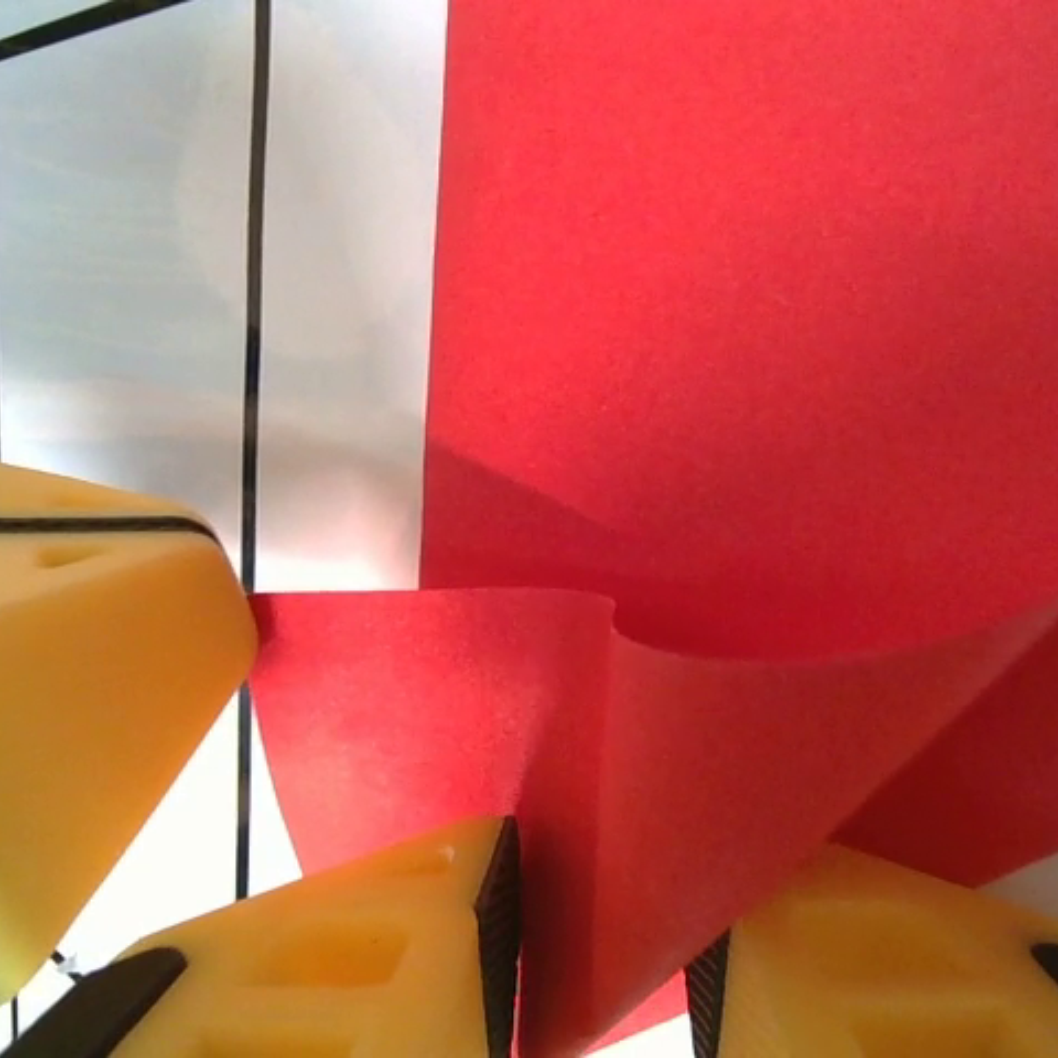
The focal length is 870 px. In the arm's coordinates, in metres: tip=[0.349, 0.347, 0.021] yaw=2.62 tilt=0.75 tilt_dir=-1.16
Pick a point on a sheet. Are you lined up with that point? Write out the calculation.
Sheet: at (827, 285)
Spot straight below the gripper: (602, 859)
Error right in the image: about 0.024 m
Error up in the image: about 0.056 m
Image right, in the arm's axes = (cos(yaw), sin(yaw)) = (cos(2.62), sin(2.62)) = (-0.867, 0.498)
Image up, in the arm's axes = (-sin(yaw), cos(yaw)) = (-0.498, -0.867)
Move = error right * image right + error up * image up = 0.024 * (-0.867, 0.498) + 0.056 * (-0.498, -0.867) = (-0.049, -0.037) m
Goal = tip + move = (0.349, 0.347) + (-0.049, -0.037) = (0.300, 0.310) m
Length of the move = sqrt((-0.049)^2 + (-0.037)^2) = 0.061 m
Lined up (within 0.02 m)? 0.061 >= 0.02, so no
